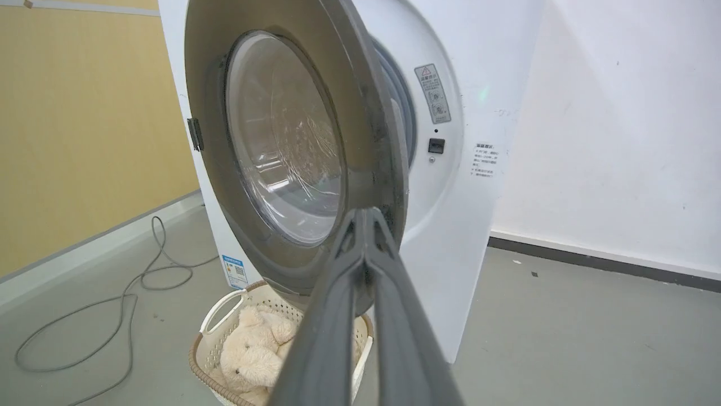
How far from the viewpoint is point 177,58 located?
505mm

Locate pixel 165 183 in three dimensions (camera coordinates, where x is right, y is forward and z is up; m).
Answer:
(-0.795, 1.106, 0.076)

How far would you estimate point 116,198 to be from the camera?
3.153ft

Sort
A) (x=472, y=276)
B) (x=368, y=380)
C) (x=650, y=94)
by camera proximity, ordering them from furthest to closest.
(x=650, y=94), (x=368, y=380), (x=472, y=276)

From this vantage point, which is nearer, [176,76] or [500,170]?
[500,170]

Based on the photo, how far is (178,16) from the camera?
46.9 cm

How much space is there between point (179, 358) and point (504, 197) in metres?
1.00

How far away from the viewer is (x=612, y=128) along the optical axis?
71.3 centimetres

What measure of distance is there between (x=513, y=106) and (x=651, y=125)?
663 mm

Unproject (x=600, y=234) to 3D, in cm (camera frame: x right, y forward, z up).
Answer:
(74.1, 83.0, -9.9)

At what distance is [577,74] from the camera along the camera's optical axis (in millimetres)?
693

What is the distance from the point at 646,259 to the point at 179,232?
1620 mm

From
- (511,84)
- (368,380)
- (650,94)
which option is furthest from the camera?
(650,94)

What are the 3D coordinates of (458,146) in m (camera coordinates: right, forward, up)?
(0.140, 0.392, 0.079)

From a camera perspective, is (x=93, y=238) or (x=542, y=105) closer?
(x=542, y=105)

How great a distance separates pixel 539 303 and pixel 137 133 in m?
1.44

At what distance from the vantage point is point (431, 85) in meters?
0.38

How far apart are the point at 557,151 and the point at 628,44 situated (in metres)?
0.29

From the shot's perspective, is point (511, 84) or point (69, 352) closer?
point (511, 84)

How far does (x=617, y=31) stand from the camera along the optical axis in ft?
2.06

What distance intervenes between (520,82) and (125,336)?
97.3 cm

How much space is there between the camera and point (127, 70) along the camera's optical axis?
36.02 inches

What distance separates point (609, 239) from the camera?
2.710 ft
